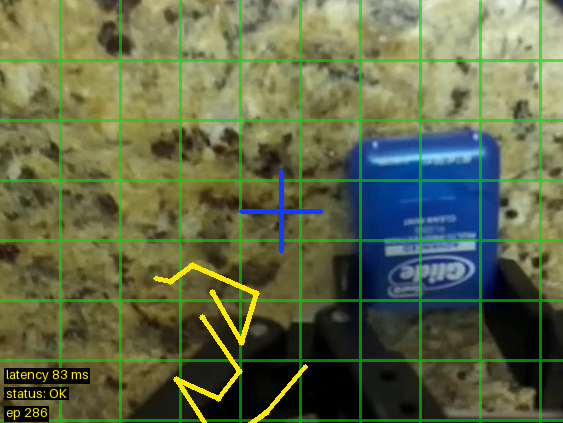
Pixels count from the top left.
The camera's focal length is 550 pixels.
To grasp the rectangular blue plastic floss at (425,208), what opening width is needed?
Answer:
About 0.040m
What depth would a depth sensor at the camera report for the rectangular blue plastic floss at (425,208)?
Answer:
About 0.148m
